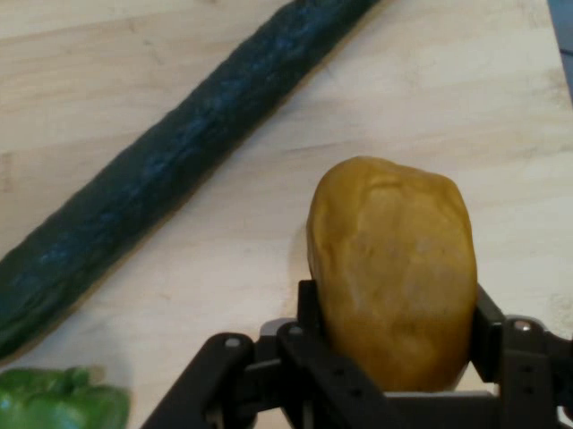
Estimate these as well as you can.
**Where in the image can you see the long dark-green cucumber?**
(161,179)

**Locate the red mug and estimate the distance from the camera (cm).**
There isn't a red mug in this view.

